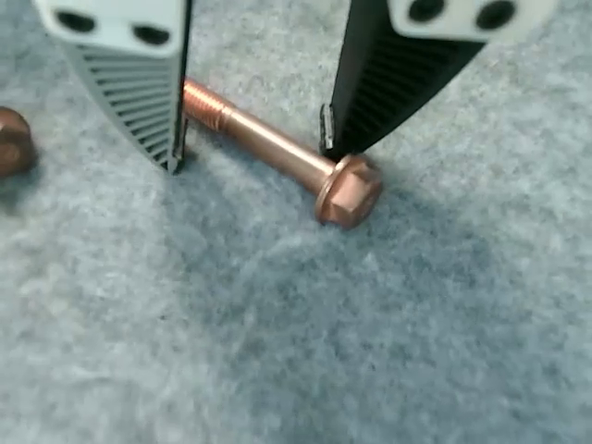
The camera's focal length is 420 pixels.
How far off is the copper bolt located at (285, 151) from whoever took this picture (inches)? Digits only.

4.7

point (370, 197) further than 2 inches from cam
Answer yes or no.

yes

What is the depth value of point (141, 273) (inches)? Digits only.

4.4

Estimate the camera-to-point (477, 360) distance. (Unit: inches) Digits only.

4.1

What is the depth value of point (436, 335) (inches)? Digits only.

4.2

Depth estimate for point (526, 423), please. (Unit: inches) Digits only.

3.9

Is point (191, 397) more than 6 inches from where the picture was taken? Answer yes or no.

no

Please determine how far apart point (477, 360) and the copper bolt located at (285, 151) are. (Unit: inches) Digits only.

2.9

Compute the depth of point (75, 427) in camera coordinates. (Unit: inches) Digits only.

3.9

